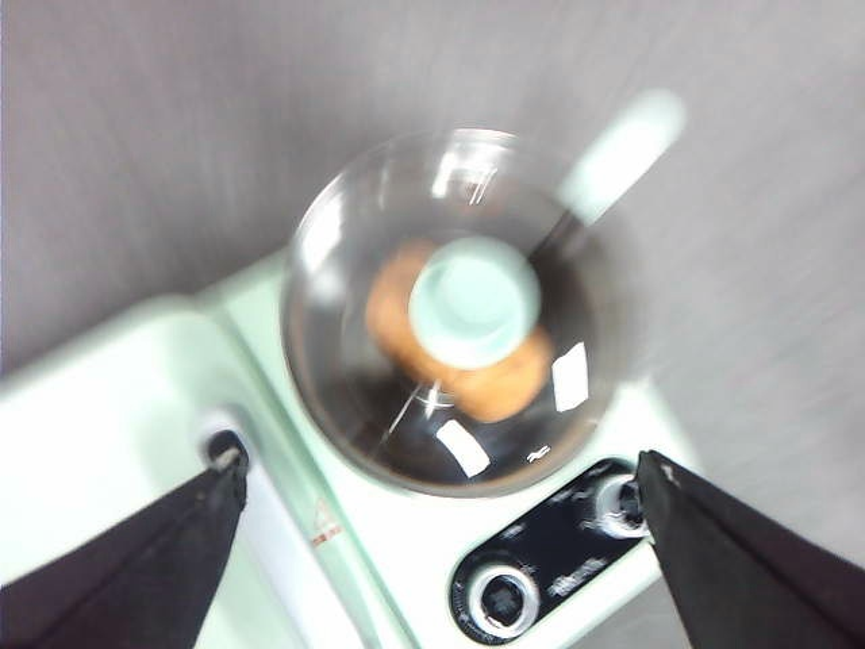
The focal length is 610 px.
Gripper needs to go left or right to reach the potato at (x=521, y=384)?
right
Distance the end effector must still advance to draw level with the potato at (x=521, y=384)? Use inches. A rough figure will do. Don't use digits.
six inches
